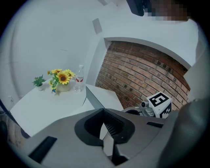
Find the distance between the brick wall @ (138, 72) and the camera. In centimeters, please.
48.4
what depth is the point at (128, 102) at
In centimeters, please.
56.3
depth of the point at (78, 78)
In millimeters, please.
334
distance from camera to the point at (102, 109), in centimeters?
10.5
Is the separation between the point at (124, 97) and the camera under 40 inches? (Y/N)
Y
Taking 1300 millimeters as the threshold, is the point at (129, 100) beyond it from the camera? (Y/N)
N
